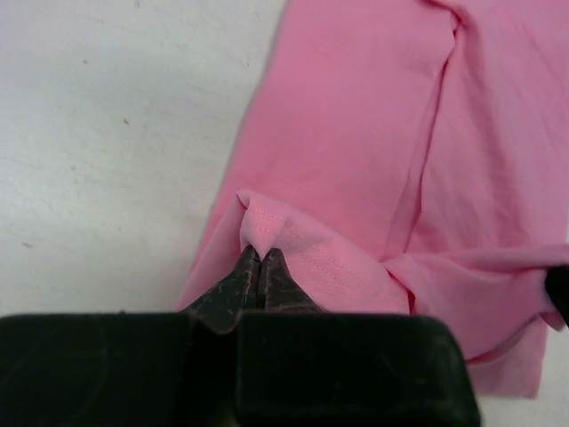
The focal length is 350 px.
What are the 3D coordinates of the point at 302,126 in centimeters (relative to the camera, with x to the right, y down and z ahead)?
(1.6, -5.9, 22.8)

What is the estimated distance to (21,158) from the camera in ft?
0.70

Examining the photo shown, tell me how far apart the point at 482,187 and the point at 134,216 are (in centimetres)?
22.8

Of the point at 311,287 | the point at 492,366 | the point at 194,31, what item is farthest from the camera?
the point at 194,31

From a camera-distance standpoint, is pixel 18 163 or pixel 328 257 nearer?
pixel 328 257

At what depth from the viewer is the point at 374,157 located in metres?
0.23

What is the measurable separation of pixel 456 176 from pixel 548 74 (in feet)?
0.36

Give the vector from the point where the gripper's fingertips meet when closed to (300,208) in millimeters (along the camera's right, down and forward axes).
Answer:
(19, -22, 68)

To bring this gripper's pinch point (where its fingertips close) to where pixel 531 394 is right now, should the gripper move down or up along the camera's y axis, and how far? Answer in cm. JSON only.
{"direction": "down", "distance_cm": 10.0}

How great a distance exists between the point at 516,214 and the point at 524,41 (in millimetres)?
130

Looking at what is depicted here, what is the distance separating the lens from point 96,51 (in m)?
0.22

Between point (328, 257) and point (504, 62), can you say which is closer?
point (328, 257)

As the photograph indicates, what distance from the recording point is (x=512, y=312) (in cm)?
18.7

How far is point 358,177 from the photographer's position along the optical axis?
0.23 meters

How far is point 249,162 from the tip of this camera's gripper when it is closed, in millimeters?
90

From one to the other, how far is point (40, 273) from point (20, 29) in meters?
0.15

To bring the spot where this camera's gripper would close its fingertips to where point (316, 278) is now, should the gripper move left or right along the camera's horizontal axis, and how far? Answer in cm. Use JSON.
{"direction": "right", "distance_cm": 2.3}

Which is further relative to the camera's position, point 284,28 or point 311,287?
point 284,28

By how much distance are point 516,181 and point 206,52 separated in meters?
0.23

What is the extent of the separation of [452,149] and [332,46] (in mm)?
108

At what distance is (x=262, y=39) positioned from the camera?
0.24 metres

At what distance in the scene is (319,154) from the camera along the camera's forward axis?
0.741ft

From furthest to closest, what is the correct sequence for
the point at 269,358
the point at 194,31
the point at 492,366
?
1. the point at 194,31
2. the point at 492,366
3. the point at 269,358

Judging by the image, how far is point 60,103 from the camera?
8.58 inches

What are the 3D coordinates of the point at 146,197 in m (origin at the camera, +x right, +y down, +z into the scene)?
(-0.082, -0.012, 0.218)

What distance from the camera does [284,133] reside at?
0.23 m

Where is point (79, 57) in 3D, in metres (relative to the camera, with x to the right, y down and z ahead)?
(-0.128, -0.103, 0.222)
